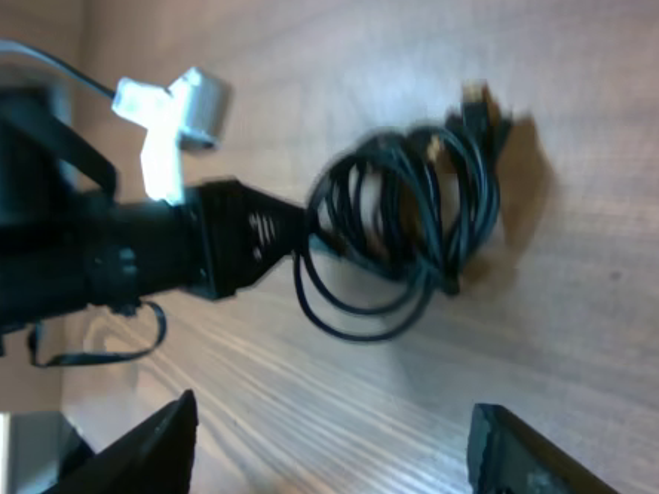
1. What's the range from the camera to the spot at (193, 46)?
approx. 54.6 centimeters
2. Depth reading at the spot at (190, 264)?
approx. 27.1 centimeters
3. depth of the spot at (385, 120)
approx. 33.9 centimeters
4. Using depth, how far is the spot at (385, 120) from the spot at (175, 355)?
approx. 37.7 centimeters
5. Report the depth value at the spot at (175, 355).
approx. 56.1 centimeters
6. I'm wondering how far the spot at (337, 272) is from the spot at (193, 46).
approx. 34.1 centimeters
